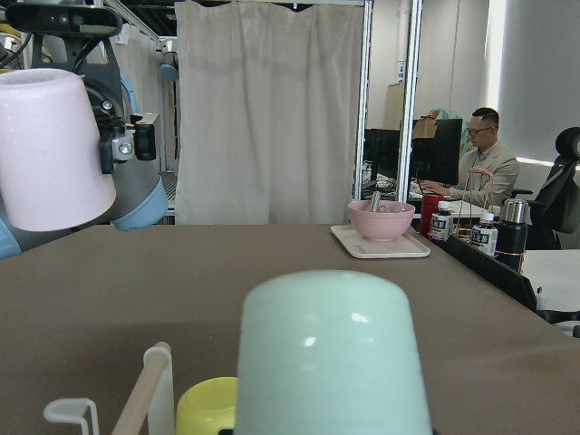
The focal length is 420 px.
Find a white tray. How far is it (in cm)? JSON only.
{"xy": [405, 246], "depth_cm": 116.8}
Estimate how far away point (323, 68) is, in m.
1.886
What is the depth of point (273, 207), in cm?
200.4
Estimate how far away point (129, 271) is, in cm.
96.1
